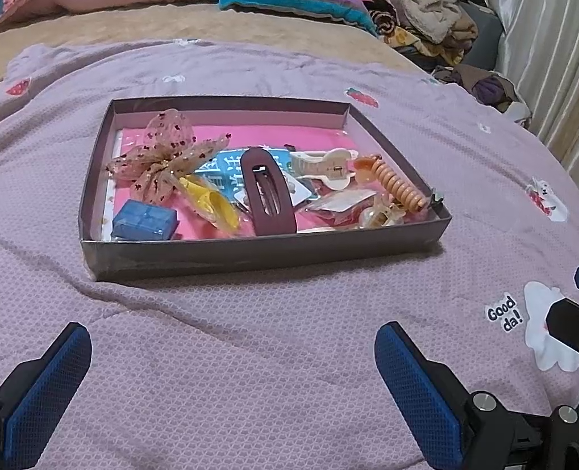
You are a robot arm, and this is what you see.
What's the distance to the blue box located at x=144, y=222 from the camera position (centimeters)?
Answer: 23.2 cm
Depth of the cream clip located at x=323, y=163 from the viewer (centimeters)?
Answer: 32.6 cm
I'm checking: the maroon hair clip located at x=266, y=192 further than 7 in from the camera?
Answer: yes
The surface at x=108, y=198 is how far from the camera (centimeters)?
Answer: 27.7 cm
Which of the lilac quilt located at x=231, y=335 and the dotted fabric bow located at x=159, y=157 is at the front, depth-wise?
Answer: the lilac quilt
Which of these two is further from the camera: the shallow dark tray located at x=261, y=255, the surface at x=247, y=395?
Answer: the shallow dark tray located at x=261, y=255
